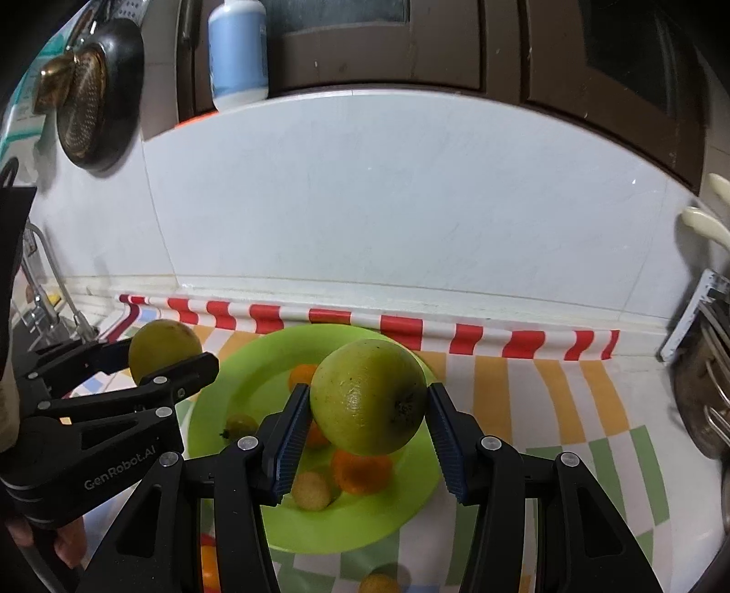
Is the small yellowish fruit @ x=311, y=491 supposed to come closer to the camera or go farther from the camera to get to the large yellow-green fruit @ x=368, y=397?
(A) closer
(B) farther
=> (A) closer
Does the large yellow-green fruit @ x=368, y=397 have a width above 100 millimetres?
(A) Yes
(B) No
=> (B) No
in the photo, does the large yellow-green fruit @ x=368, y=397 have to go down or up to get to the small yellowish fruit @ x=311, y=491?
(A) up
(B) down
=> (B) down
